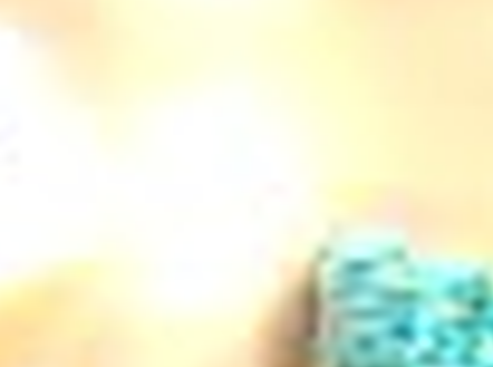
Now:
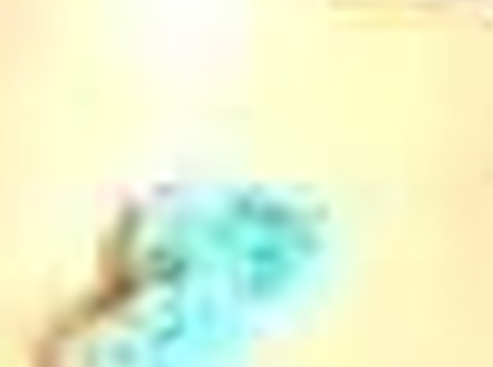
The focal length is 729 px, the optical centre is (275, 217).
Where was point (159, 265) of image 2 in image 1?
[360, 365]
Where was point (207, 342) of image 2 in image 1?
out of view
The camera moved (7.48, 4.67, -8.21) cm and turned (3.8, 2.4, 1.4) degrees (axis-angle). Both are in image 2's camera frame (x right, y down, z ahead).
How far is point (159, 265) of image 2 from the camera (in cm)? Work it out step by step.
Same point in image 1: (360, 365)
Lens distortion: small
Without the rotation = (360, 365) rotated by (-3.8, -2.4, -1.4) degrees = (334, 414)
Shift in x = 334 - 159 = 175 px
Pixels from centre = 334 - 275 = 59 px
Depth = (focal length × move right - pixels from centre × move ahead) / shift = (729 × 7.48 - 59 × (-8.21)) / 175 = (5452.92 - (-484.39)) / 175 = 5937.31 / 175 = 33.9 cm
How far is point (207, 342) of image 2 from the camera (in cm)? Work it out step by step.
Same point in image 1: out of view, so can't triangulate
Estimated depth ≈ 31.3 cm
